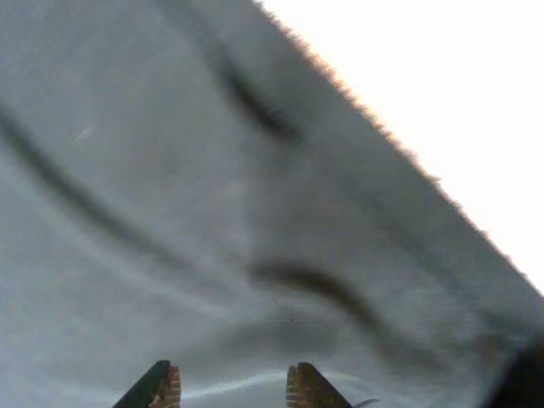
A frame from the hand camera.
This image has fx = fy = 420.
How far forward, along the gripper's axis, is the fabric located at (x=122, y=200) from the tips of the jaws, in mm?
61mm
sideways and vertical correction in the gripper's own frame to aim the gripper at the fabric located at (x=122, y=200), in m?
left by 0.037m and up by 0.021m
